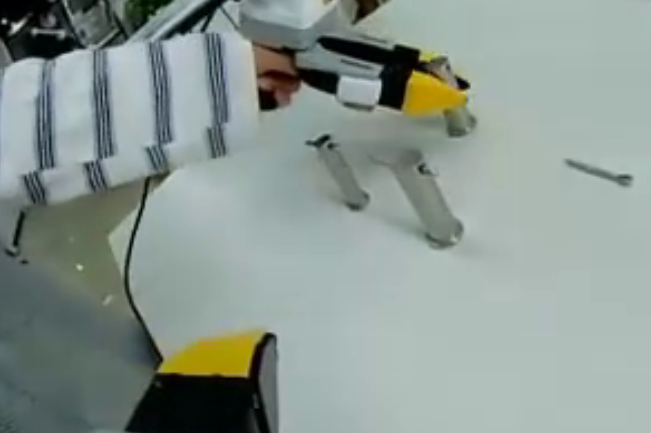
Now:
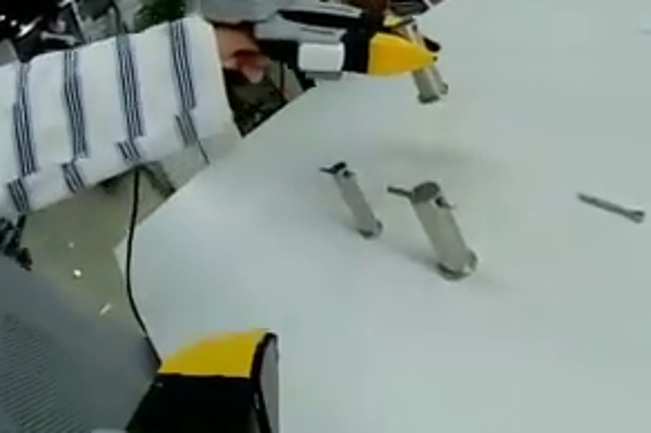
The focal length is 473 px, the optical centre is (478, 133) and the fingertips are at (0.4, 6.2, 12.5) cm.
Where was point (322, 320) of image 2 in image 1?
[312, 296]
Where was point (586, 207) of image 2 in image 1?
[574, 172]
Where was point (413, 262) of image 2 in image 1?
[401, 232]
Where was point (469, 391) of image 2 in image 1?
[459, 363]
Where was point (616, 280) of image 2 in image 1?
[605, 246]
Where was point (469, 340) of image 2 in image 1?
[457, 310]
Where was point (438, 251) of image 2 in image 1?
[424, 221]
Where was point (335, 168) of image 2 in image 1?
[319, 141]
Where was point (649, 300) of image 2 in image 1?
[639, 266]
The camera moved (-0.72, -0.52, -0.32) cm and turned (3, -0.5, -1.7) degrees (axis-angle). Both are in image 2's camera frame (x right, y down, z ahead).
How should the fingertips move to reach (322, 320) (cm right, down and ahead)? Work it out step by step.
Same point in image 1: (312, 296)
Lens distortion: significant, but it mostly cancels in the depth
With the camera's turn undone = (312, 296) rotated by (-3, 0.5, 1.7) degrees = (308, 319)
Disparity in x = 308 - 322 = -14 px
Pixels from centre = 308 - 478 = -170 px
Depth = (focal length * move right - pixels from centre * move ahead) / disparity = (473 * (-0.72) - (-170) * (-0.32)) / (-14) = (-340.56 - 54.4) / (-14) = -394.96 / (-14) = 28.2 cm
Right of the camera: about -10.3 cm
Down from the camera: about 12.3 cm
Offset = (right, down, depth) - fingertips = (-10.3, 12.3, 28.2) - (0.4, 6.2, 12.5) = (-10.7, 6.1, 15.7) cm
Between the fingers? no
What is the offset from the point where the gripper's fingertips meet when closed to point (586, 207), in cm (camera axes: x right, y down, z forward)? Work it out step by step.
Same point in image 1: (574, 172)
Lens distortion: small
With the camera's turn undone = (574, 172) rotated by (-3, 0.5, 1.7) degrees = (577, 200)
Disparity in x = 577 - 586 = -9 px, too small to triangulate
Depth by eye: about 30.9 cm
Right of the camera: about 7.3 cm
Down from the camera: about 5.0 cm
Offset = (right, down, depth) - fingertips = (7.3, 5.0, 30.9) - (0.4, 6.2, 12.5) = (6.9, -1.2, 18.4) cm
Between the fingers? no
